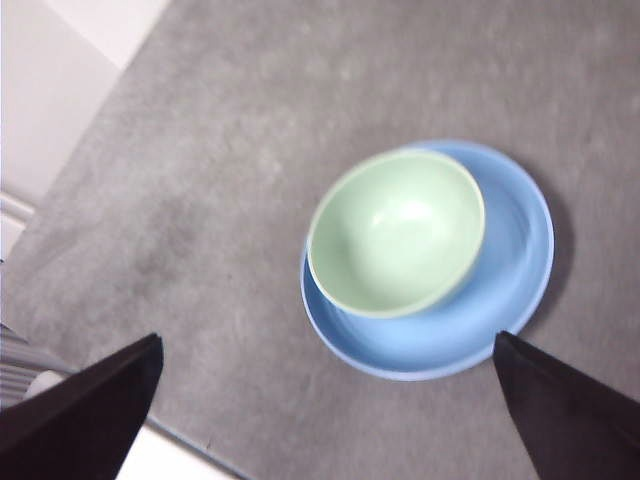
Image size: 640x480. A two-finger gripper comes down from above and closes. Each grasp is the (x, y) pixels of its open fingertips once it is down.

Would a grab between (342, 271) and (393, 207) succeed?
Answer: No

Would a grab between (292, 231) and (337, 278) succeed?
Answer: No

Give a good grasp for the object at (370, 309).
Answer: [[327, 327], [384, 256]]

